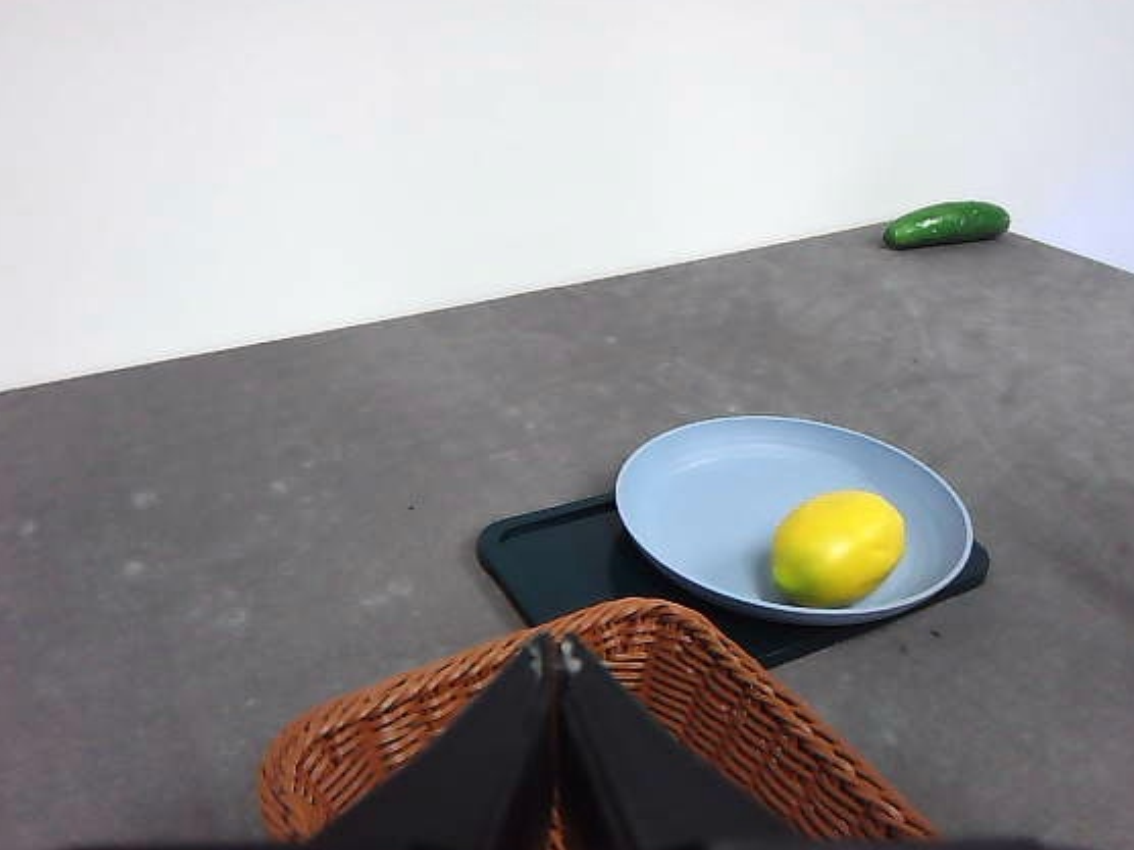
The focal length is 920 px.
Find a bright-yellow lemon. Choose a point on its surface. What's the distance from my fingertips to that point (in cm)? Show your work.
Where the fingertips would meet: at (553, 665), depth ≈ 13.3 cm
Bright-yellow lemon: at (839, 549), depth ≈ 48.3 cm
Forward = object depth − fingertip depth = 48.3 − 13.3 = 35.0 cm
Right of the fingertips ≈ 14.9 cm
Down from the fingertips ≈ 1.0 cm
Straight-line distance = √(forward² + right² + down²) = √(35.0² + 14.9² + 1.0²) = 38.1 cm
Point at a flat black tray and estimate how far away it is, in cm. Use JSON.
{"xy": [549, 569], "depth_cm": 53.1}
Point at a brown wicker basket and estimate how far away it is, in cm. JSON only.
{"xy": [702, 692], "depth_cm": 39.4}
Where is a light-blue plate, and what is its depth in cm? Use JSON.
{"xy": [743, 488], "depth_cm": 60.6}
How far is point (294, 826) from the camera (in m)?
0.310
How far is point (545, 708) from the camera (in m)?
0.109
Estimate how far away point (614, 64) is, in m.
0.816
